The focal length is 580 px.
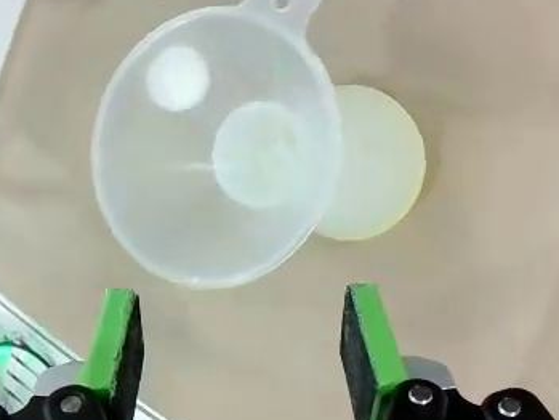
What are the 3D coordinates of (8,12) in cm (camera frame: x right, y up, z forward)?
(-26.3, 19.2, 49.8)

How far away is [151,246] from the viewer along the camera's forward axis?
21.2 cm

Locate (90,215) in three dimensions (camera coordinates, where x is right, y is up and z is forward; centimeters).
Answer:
(-16.5, -0.6, 48.8)

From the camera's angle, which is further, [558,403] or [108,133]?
[558,403]

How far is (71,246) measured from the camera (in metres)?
0.499

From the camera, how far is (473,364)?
1.237ft

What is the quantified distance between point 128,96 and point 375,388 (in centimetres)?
15.2

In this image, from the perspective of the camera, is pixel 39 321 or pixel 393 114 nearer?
pixel 393 114

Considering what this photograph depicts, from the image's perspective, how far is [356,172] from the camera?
392 millimetres

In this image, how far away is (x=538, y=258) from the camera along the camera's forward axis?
359 millimetres

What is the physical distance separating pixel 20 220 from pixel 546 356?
1.548 ft

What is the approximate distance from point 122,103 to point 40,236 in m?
0.347

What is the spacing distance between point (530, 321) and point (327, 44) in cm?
24.0

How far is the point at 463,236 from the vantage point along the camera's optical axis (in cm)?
37.7

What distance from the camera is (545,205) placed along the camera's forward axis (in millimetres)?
355

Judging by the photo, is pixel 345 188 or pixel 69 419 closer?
pixel 69 419

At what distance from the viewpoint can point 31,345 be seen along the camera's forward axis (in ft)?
2.346

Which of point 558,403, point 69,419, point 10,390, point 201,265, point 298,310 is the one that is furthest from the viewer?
point 10,390

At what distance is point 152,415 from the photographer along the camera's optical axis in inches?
25.39

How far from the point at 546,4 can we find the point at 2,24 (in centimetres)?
48.1

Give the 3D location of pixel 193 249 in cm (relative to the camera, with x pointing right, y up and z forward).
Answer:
(-3.2, -1.5, 21.6)

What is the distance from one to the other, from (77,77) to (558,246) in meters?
0.415

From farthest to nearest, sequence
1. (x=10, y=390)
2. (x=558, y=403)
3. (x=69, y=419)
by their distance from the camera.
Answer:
(x=10, y=390) → (x=558, y=403) → (x=69, y=419)
